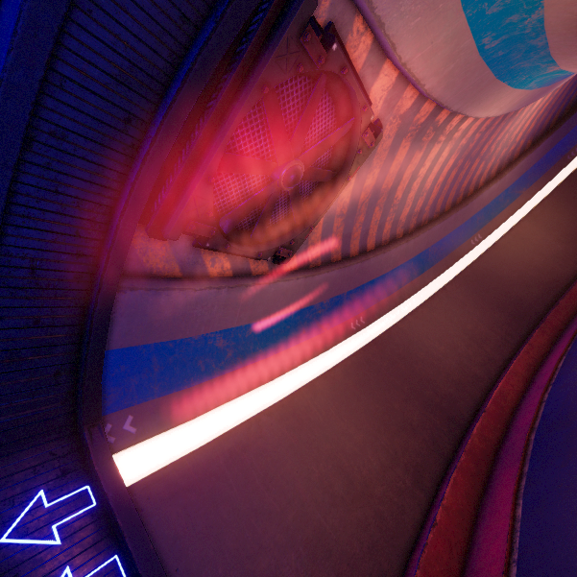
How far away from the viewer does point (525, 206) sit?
29.1 m

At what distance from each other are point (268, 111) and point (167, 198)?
2.88 m

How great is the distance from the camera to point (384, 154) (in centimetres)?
1295

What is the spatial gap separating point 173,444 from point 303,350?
22.5 ft

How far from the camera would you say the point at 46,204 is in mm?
5406

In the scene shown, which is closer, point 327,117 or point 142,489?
point 142,489

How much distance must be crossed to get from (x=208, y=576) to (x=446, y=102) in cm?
1578

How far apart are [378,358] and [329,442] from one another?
6555 mm

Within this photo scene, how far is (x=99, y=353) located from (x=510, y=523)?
13.0m

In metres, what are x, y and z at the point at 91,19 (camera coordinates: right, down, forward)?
(-2.78, -3.80, 4.39)

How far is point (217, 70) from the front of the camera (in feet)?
20.2

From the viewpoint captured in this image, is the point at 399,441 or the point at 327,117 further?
the point at 399,441

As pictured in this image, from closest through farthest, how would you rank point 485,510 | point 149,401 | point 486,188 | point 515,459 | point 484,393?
1. point 149,401
2. point 485,510
3. point 515,459
4. point 484,393
5. point 486,188

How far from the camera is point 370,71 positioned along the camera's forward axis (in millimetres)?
8769

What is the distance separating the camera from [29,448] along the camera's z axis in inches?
235

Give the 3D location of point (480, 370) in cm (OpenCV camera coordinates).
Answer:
(1183, 504, 1885)

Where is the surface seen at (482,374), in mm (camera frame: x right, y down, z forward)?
(11809, 5275, 18625)

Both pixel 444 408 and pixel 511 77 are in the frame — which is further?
pixel 444 408

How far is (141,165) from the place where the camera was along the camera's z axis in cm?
594

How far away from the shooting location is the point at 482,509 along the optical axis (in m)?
11.4

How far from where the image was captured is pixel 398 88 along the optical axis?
10.0 m

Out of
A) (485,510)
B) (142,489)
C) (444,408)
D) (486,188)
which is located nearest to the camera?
(142,489)

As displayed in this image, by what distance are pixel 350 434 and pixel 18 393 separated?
10.7 m
